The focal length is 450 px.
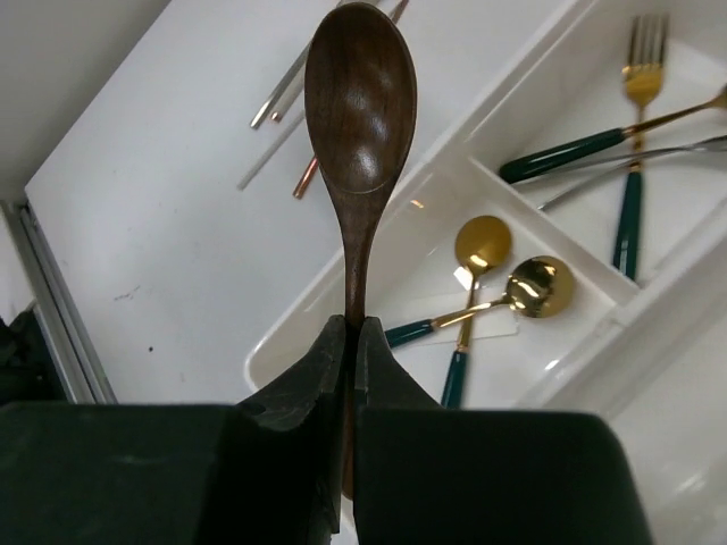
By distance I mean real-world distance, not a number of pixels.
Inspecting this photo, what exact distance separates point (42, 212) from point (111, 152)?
0.135 meters

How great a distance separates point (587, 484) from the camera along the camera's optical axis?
0.030m

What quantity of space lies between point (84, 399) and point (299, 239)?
0.294m

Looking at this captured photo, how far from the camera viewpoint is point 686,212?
283 millimetres

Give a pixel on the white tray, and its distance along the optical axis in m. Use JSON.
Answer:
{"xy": [267, 358], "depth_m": 0.300}

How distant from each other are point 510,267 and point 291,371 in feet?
0.833

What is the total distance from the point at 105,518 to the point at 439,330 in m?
0.313

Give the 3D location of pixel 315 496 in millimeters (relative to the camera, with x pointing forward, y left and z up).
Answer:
(62, 8, -32)

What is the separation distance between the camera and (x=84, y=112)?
1.875 feet

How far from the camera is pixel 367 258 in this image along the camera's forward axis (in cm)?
13.4

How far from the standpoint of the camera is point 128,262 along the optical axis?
0.486 m

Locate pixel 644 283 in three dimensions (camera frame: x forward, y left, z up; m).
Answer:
(0.285, -0.175, -0.009)

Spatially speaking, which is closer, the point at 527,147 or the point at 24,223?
the point at 527,147

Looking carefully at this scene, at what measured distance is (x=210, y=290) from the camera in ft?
1.416

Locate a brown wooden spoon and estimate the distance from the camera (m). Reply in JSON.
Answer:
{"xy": [360, 103], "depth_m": 0.122}

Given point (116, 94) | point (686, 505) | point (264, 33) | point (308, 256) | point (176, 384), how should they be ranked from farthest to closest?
point (116, 94)
point (264, 33)
point (176, 384)
point (308, 256)
point (686, 505)

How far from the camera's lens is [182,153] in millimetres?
484

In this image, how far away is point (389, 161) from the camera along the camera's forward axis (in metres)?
0.124

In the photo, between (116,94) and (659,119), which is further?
(116,94)
